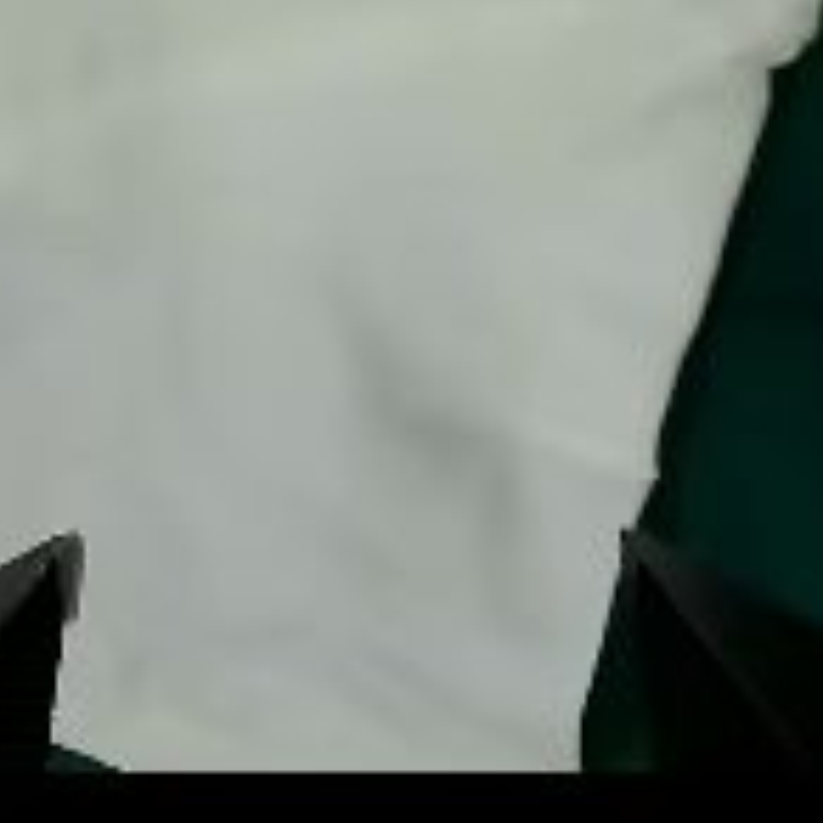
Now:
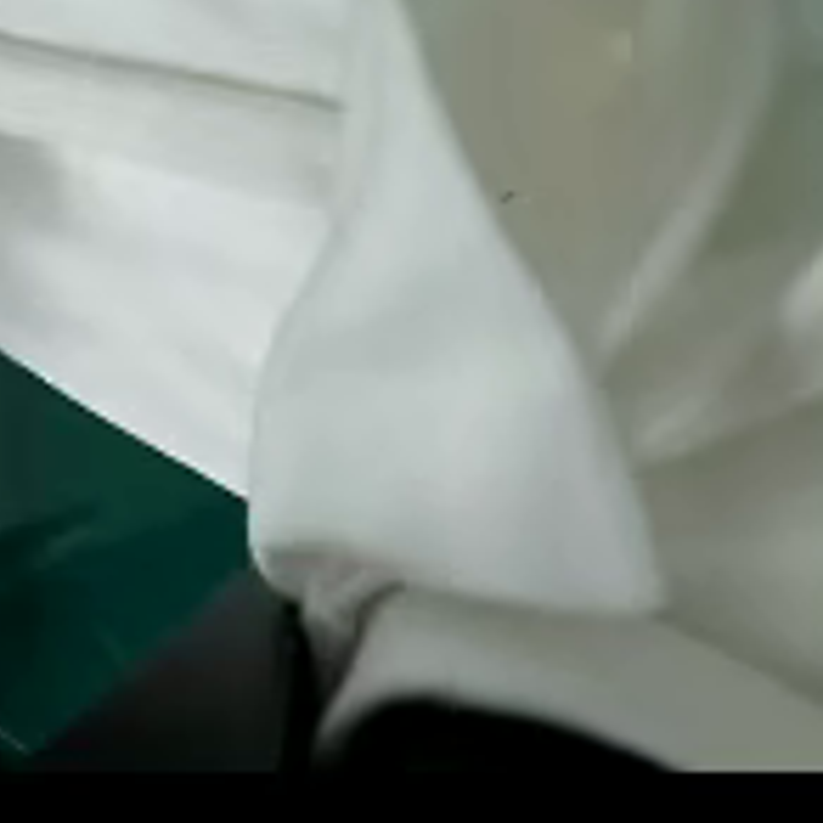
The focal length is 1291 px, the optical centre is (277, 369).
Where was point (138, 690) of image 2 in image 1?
on the gripper
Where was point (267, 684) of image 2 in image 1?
on the gripper
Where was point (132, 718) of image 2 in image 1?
on the gripper
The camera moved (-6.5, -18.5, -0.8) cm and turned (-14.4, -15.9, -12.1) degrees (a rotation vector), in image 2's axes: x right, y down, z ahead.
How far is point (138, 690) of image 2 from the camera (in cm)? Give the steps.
In image 1: it moves with the camera, so can't triangulate
Depth: about 11.7 cm
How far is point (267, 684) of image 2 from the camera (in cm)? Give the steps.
In image 1: it moves with the camera, so can't triangulate
Depth: about 12.2 cm
